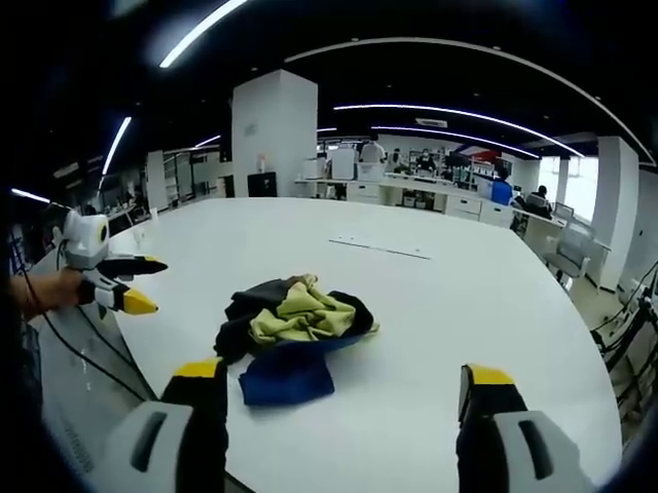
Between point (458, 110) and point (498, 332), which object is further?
point (458, 110)

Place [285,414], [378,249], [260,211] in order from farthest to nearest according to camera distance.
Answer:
[260,211] > [378,249] > [285,414]

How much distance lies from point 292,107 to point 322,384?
3.314m

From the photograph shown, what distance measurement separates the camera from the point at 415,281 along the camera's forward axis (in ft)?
1.432

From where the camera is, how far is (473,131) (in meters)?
4.637

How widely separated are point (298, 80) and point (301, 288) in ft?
11.439

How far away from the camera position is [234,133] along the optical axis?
2.588 m

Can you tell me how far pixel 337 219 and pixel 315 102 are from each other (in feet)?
10.314

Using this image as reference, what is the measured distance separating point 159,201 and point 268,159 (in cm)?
422.4

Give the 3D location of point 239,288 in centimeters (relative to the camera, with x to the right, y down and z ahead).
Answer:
(-20.4, 4.8, 40.6)

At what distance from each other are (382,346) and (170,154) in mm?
6795

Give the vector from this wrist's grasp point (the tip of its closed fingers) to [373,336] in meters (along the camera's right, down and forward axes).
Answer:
(0.038, 0.048, 0.171)

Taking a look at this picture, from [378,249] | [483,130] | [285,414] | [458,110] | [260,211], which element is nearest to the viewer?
[285,414]

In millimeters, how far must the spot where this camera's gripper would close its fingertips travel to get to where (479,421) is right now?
86

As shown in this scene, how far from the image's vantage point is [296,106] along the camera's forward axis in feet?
8.216

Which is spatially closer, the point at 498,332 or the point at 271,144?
the point at 498,332

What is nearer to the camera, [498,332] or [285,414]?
[285,414]

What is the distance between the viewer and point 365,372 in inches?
9.51

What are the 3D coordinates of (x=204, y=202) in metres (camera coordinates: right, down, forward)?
(-1.127, -0.514, 1.502)

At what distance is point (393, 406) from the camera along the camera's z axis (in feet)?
0.645

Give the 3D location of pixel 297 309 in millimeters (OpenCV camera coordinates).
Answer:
(-52, 57, 264)

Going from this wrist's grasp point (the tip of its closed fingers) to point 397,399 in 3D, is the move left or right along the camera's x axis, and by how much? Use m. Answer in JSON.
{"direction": "right", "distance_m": 0.054}

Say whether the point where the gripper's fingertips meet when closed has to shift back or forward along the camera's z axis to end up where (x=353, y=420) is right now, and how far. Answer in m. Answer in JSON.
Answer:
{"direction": "forward", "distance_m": 0.055}

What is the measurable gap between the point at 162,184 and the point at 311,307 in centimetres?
654.9

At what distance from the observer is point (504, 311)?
328 millimetres

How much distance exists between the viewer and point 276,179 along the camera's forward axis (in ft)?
8.513

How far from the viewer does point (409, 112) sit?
4.597 meters
